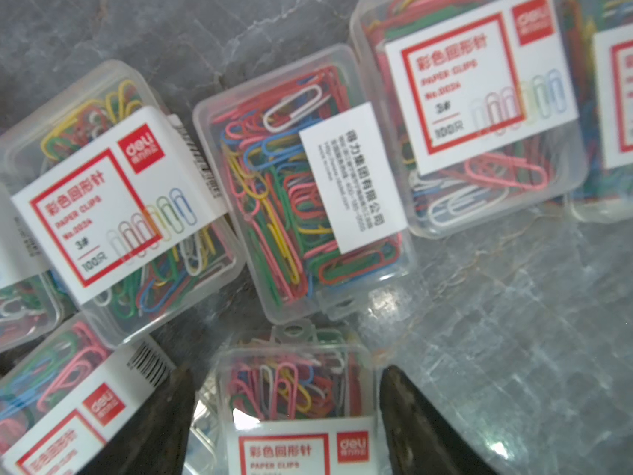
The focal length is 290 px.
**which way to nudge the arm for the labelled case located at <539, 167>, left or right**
From what I can see, right.

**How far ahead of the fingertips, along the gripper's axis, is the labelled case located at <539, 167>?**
2.0 centimetres or so.

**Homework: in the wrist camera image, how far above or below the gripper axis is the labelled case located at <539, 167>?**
Around 6.3 centimetres up, I think.

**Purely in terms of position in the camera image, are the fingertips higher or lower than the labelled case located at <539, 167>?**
In the camera image, the fingertips appear lower than the labelled case located at <539, 167>.

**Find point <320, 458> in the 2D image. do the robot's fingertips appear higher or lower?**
In the 2D image, the robot's fingertips appear higher than point <320, 458>.

